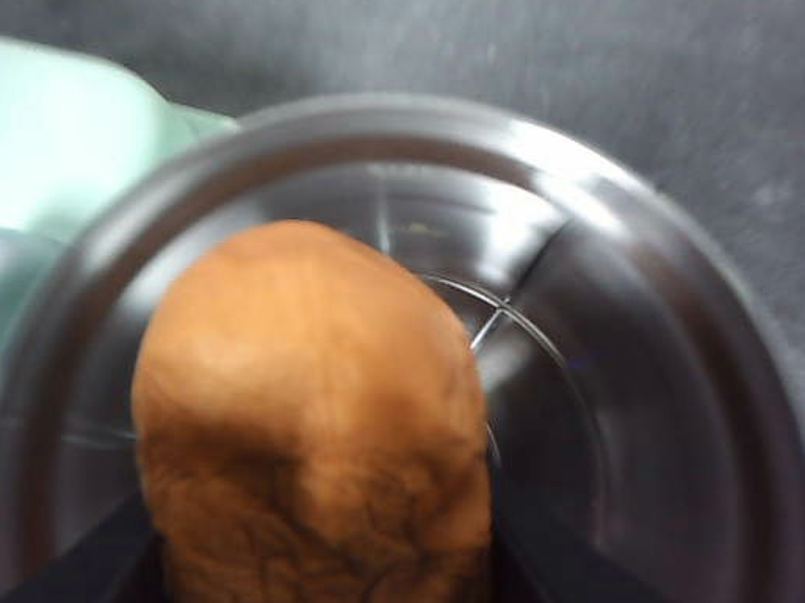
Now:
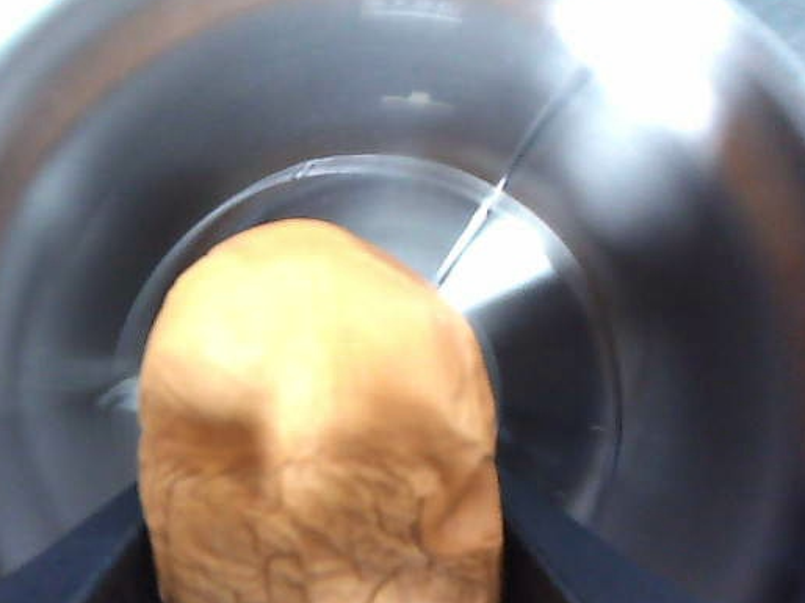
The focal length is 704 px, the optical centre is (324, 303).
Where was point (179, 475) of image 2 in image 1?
moved
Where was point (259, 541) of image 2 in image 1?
moved
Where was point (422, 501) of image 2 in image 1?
moved
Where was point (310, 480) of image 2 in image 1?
moved
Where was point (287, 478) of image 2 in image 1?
moved
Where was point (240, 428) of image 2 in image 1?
moved
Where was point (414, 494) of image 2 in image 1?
moved
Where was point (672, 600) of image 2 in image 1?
on the gripper
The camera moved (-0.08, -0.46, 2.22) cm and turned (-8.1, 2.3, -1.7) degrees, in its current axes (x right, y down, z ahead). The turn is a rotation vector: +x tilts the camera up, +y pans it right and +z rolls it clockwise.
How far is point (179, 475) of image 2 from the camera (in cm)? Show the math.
Match in image 1: it moved, so can't triangulate
Depth by eye ~ 8.3 cm
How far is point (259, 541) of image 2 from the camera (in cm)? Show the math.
Match in image 1: it moved, so can't triangulate
Depth by eye ~ 8.0 cm
